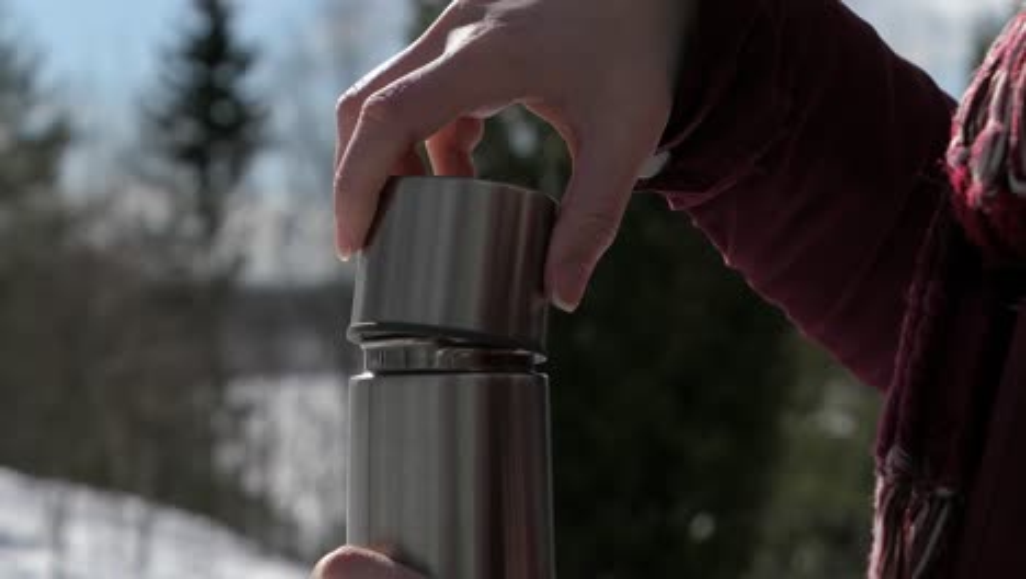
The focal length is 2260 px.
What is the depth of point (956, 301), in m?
0.860
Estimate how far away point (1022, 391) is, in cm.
81.7
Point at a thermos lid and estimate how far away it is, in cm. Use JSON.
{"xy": [454, 264], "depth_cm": 79.1}
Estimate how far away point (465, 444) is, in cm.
79.0
